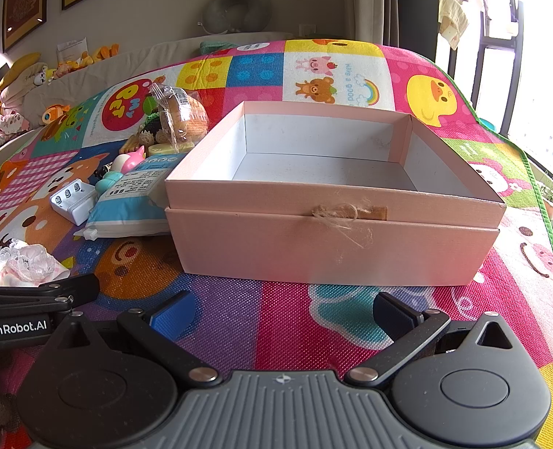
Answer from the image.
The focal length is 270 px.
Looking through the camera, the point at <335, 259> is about 5.8 in away.
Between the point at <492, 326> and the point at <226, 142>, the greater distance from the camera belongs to the point at <226, 142>.
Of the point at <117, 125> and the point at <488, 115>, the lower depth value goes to the point at <117, 125>.
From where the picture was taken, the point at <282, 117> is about 11.2 in away.
